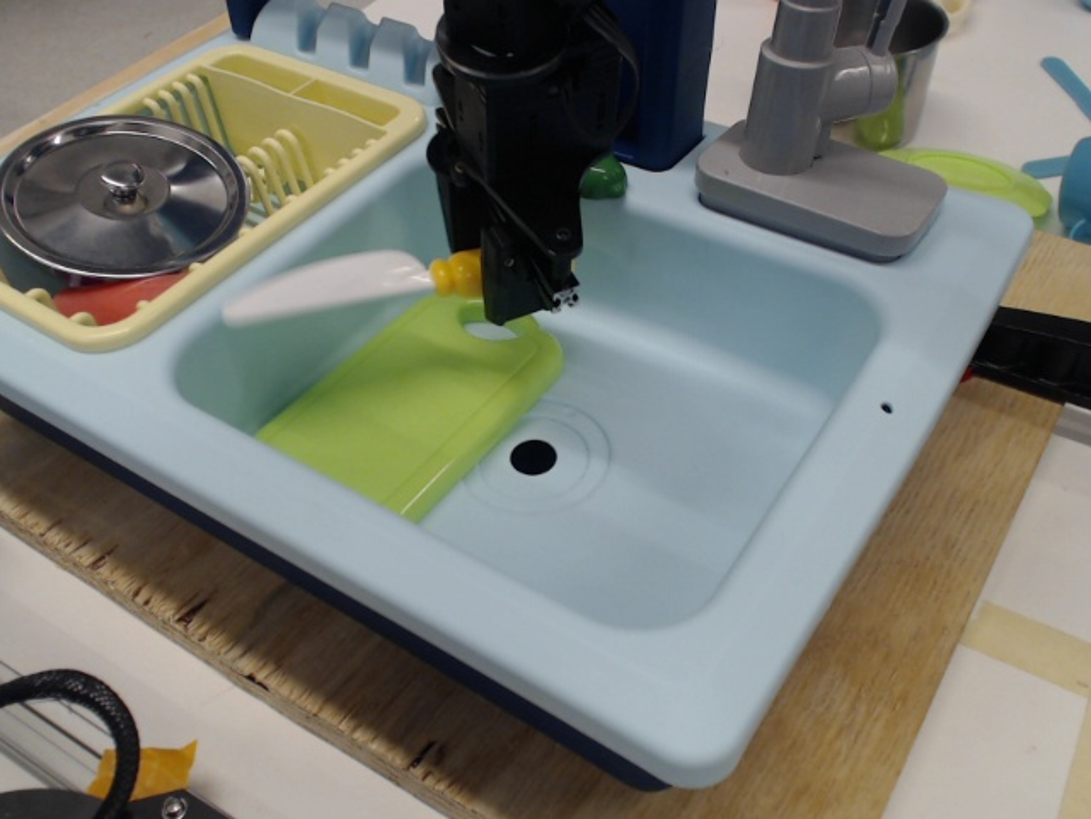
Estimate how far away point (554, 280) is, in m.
0.335
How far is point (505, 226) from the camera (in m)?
0.355
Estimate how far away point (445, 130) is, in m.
0.366
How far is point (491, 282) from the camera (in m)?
0.360
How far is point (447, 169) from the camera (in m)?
0.367
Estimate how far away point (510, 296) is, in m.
0.357
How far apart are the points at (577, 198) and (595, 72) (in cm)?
3.9
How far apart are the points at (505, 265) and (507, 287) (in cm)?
1.1
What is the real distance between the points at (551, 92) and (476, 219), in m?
0.089
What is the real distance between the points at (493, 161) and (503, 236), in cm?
2.6
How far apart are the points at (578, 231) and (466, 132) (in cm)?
5.1
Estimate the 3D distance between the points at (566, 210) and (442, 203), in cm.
7.4
